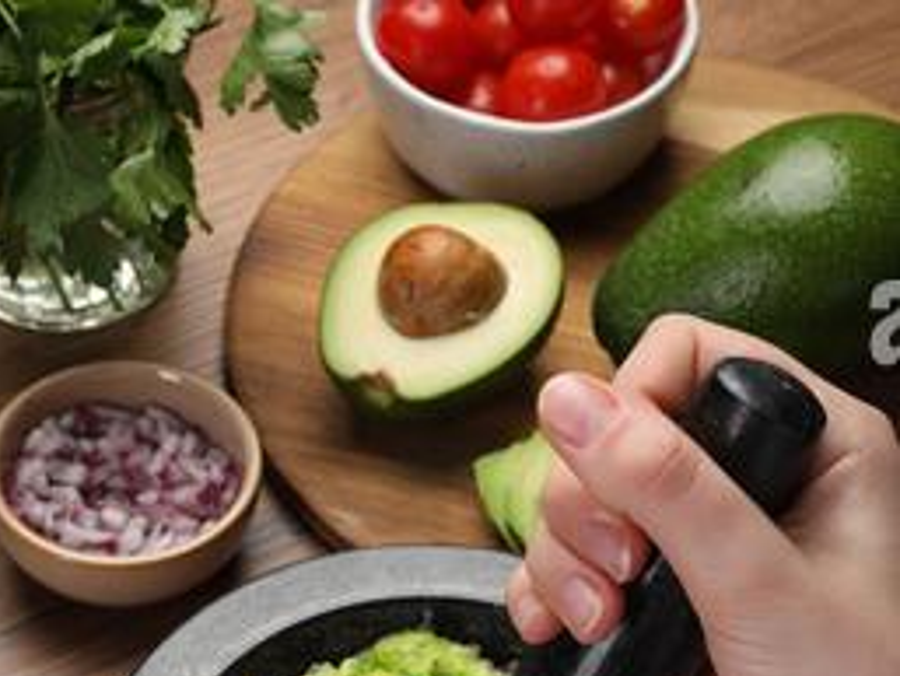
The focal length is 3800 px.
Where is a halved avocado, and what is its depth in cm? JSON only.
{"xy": [439, 306], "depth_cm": 111.6}
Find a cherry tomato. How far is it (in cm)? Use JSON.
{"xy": [551, 85], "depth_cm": 117.1}
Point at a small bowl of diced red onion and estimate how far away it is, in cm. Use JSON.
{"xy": [120, 481], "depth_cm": 110.5}
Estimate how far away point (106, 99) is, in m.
1.091
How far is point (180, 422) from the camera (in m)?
1.120
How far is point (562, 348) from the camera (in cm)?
116.5
